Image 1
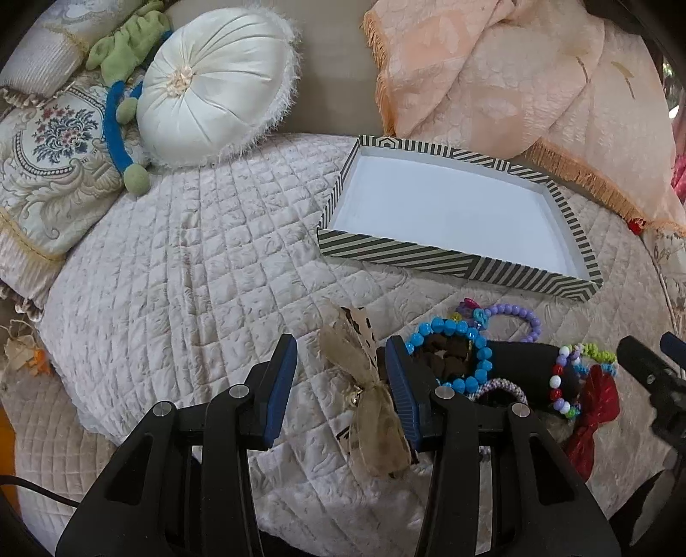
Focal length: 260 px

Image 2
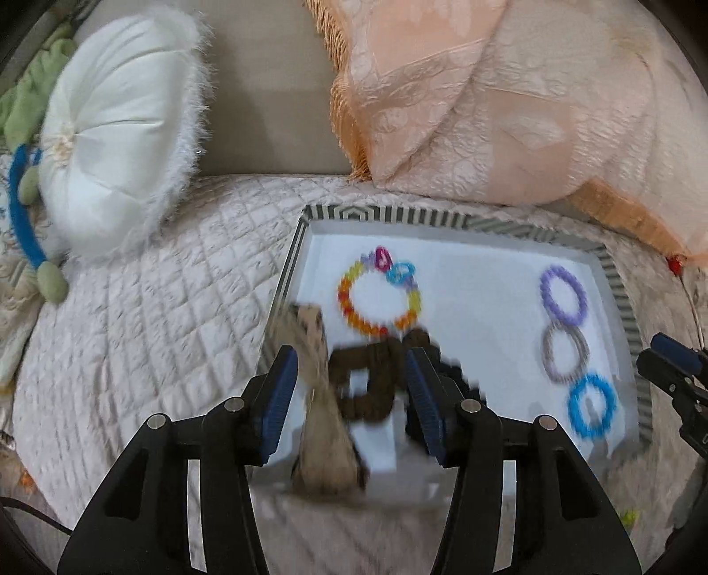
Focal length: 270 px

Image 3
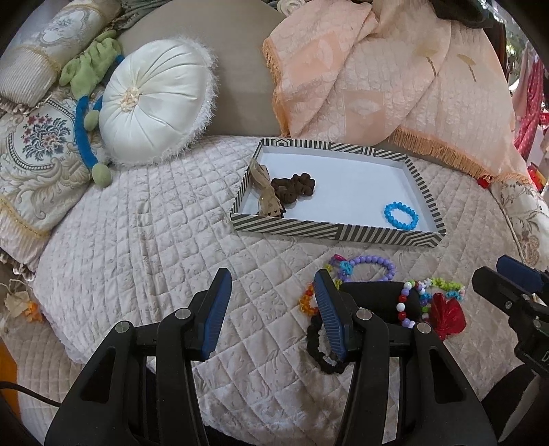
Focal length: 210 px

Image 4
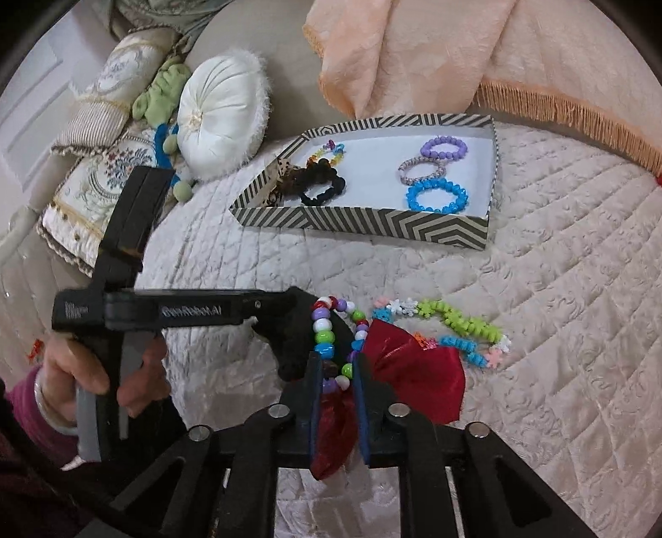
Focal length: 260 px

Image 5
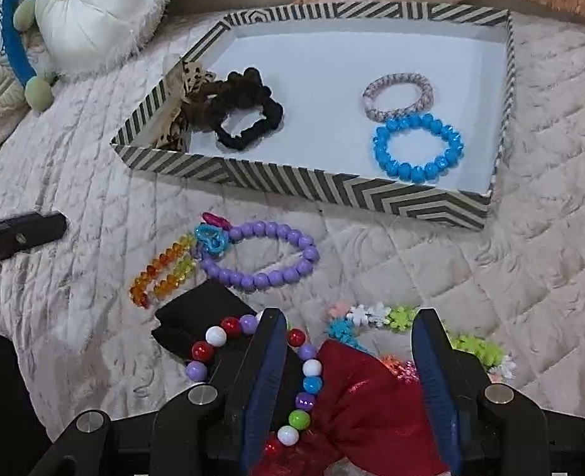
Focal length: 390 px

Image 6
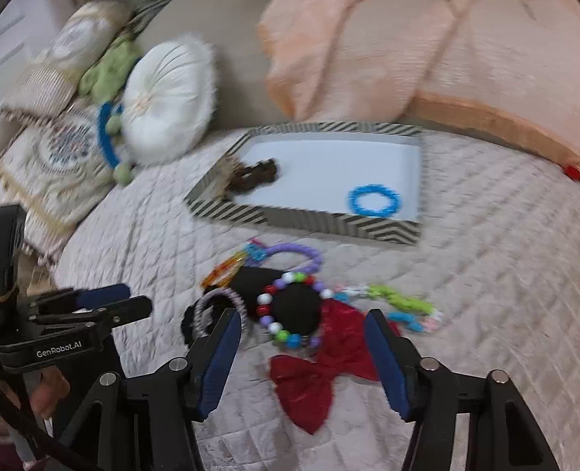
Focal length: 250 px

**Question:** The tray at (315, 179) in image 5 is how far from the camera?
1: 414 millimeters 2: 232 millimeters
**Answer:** 2: 232 millimeters

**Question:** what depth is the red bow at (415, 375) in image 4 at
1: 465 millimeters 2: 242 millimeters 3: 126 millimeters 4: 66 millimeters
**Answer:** 3: 126 millimeters

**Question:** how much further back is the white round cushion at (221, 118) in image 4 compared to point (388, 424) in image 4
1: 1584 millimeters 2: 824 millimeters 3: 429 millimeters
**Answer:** 3: 429 millimeters

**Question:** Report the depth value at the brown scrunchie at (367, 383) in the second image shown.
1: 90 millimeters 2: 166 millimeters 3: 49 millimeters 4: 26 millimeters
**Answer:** 2: 166 millimeters

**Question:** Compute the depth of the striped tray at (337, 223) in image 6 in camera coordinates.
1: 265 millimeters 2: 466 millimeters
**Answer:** 1: 265 millimeters

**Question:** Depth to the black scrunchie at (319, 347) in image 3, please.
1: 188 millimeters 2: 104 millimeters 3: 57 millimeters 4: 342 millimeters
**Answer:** 1: 188 millimeters

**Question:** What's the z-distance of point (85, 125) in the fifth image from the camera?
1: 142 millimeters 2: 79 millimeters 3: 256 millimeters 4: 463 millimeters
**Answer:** 4: 463 millimeters

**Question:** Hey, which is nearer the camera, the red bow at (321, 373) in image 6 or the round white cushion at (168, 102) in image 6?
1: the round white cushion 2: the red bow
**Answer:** 2: the red bow

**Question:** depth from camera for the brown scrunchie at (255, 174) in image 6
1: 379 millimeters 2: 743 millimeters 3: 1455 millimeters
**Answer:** 1: 379 millimeters

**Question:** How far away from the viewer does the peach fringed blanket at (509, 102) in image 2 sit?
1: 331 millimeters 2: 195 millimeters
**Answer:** 2: 195 millimeters

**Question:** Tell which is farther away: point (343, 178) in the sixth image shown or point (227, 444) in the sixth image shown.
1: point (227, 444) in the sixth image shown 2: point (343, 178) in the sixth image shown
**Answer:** 2: point (343, 178) in the sixth image shown

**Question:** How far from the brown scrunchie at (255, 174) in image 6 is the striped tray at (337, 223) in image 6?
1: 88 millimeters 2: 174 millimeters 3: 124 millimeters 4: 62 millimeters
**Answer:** 2: 174 millimeters

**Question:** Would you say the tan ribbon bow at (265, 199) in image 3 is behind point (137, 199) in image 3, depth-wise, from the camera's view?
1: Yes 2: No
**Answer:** 2: No

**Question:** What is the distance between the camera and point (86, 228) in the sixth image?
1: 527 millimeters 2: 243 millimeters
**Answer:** 1: 527 millimeters

